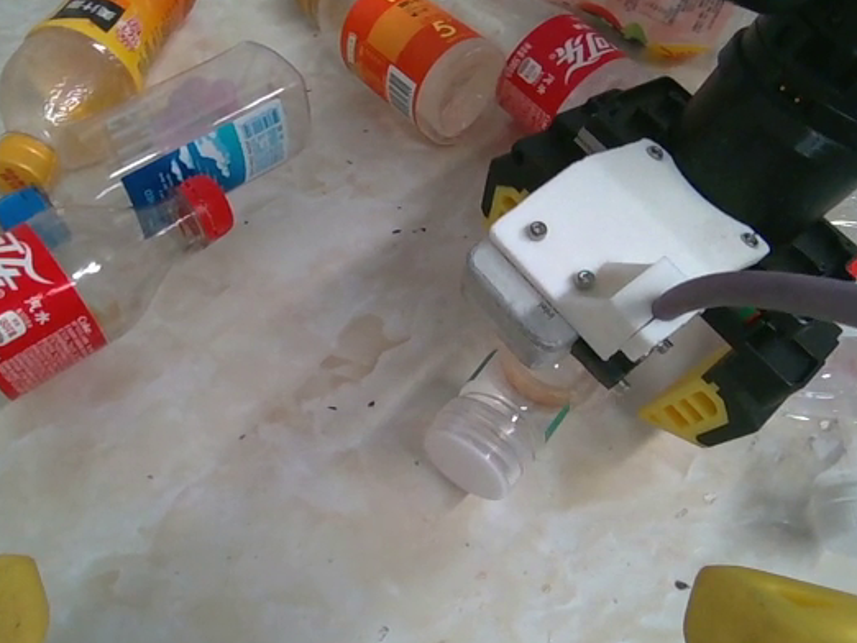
the on-screen vertical direction for getting the white cap at (852, 515) to the red cap at (210, 204) is up
Horizontally in the image, the white cap at (852, 515) is, relative to the red cap at (210, 204), to the right.
